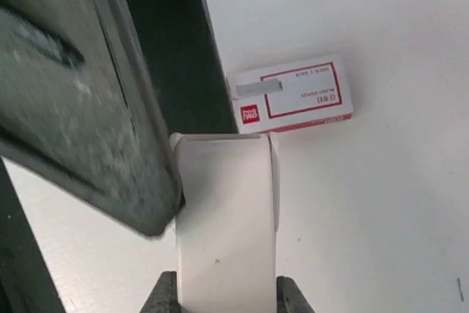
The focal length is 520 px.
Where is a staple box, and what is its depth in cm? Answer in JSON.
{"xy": [292, 95], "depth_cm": 29.3}
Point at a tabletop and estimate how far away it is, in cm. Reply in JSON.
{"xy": [446, 35], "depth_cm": 31.4}
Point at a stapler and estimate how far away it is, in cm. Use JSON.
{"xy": [227, 240], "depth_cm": 11.3}
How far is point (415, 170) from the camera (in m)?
0.296
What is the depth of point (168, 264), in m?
0.291
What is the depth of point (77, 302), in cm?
29.0
